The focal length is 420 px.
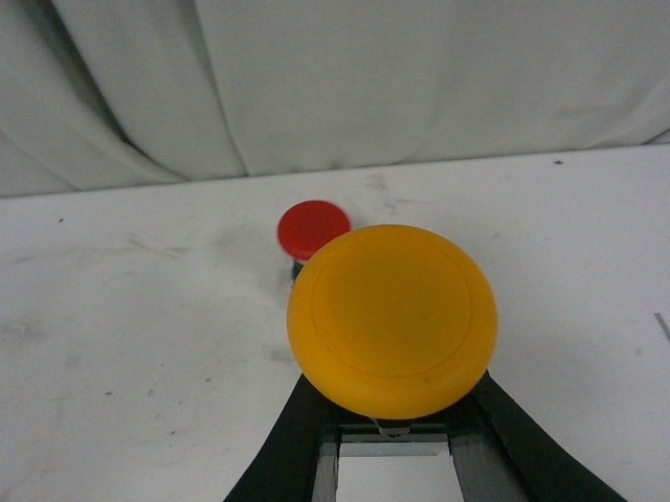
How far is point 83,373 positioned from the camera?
0.831 feet

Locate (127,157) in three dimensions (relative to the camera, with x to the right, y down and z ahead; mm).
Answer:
(-149, -71, 296)

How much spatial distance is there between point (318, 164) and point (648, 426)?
264 millimetres

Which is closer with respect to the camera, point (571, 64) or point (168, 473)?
point (168, 473)

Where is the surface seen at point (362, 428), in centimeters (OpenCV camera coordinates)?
(0.5, 3.4, 8.3)

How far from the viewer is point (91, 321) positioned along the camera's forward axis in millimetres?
273

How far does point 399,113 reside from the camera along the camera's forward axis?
0.279 m

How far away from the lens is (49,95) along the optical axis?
23.8 cm

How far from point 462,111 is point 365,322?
0.254 m

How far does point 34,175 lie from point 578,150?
427 mm

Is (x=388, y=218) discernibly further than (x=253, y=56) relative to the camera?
Yes

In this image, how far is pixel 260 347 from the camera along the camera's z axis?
25.6 centimetres

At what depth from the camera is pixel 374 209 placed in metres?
0.311

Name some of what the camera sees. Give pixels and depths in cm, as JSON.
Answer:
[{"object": "yellow button", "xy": [389, 318], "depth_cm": 6.8}]

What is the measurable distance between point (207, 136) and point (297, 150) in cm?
6.4

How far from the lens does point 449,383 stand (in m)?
0.064

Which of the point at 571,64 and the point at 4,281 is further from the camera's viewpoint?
the point at 4,281

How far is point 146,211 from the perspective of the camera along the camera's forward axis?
0.324 metres
